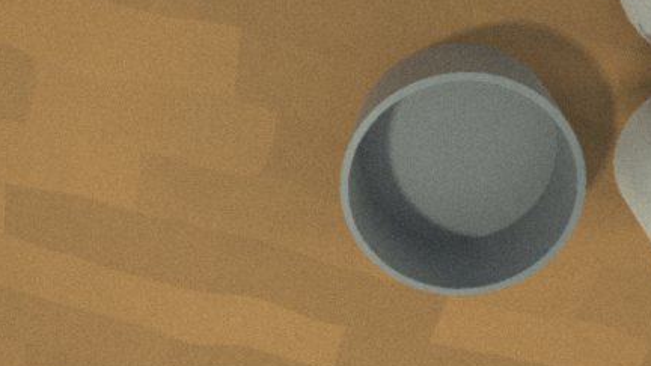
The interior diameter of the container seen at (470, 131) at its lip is 7.0 centimeters.
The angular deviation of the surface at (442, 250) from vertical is 1°.
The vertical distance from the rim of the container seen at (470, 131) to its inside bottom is 3.4 centimeters.
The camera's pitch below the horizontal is 66°.
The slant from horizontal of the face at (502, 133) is 0°.
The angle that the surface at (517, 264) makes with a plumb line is 1°.
